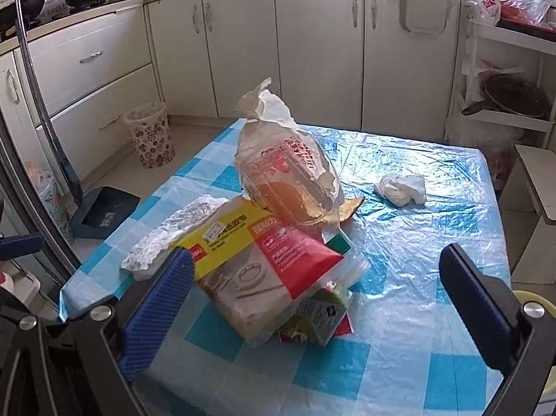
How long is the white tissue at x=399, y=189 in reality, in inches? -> 2.7 inches
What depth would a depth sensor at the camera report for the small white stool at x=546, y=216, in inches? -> 22.1 inches
